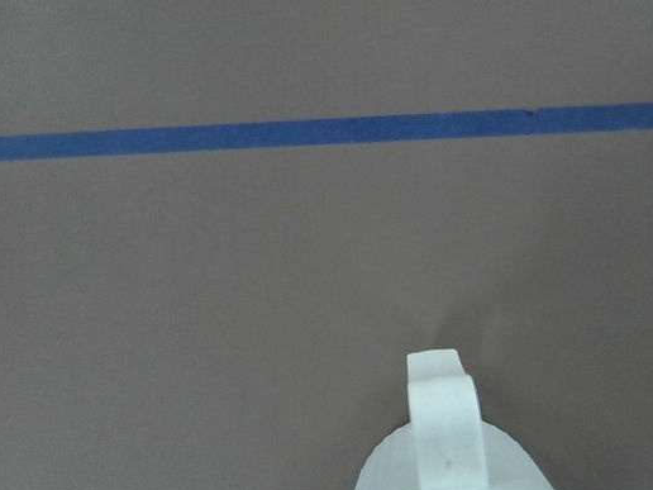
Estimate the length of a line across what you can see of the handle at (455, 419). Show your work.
Actual size ≈ 1.8 cm
Edge pixels: (412, 425), (480, 416)
Size in pixels = √((480 − 412)² + (425 − 416)²) = 69 px
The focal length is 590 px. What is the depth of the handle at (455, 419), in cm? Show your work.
Distance from the camera = focal length × actual size ÷ size in pixels = 590 × 1.8 ÷ 69 = 15.4 cm
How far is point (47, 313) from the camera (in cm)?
24.7
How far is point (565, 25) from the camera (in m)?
0.222
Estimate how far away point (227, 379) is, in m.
0.243
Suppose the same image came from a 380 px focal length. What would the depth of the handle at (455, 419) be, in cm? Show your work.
Distance from the camera = focal length × actual size ÷ size in pixels = 380 × 1.8 ÷ 69 = 9.9 cm
